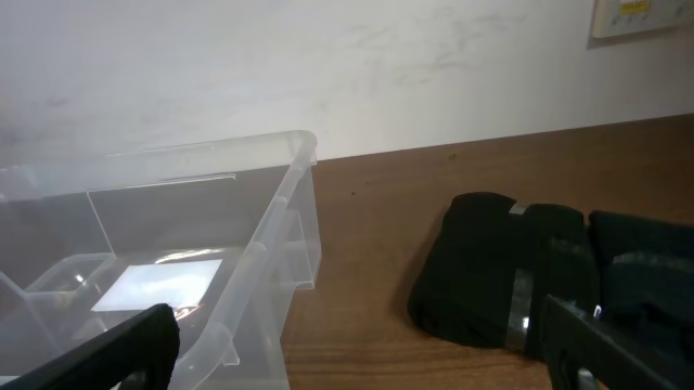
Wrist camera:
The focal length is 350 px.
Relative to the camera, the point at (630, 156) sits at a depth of 19.0 inches.
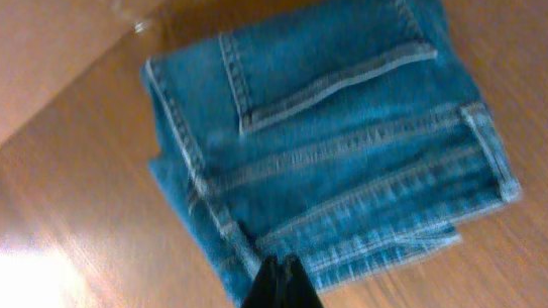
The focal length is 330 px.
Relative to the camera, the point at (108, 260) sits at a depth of 12.2 inches.
